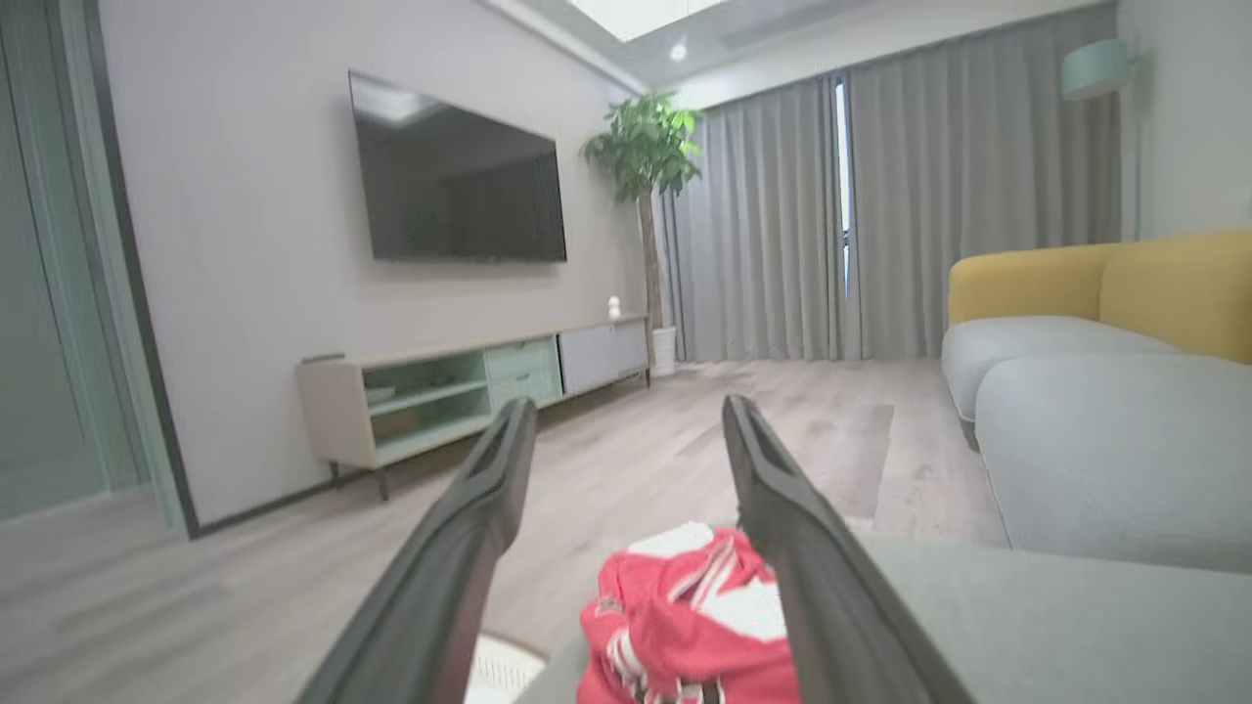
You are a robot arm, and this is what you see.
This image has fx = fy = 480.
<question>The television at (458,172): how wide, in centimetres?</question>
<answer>The television at (458,172) is roughly 71.0 centimetres across.</answer>
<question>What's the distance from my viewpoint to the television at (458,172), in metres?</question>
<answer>In this image, the depth of the television at (458,172) is roughly 2.213 metres.</answer>
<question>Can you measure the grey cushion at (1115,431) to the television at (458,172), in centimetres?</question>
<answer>The grey cushion at (1115,431) and the television at (458,172) sit about 238.7 centimetres from each other.</answer>
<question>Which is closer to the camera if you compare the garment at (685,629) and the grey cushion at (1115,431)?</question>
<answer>Of the garment at (685,629) and the grey cushion at (1115,431), the shallower in depth is the garment.</answer>
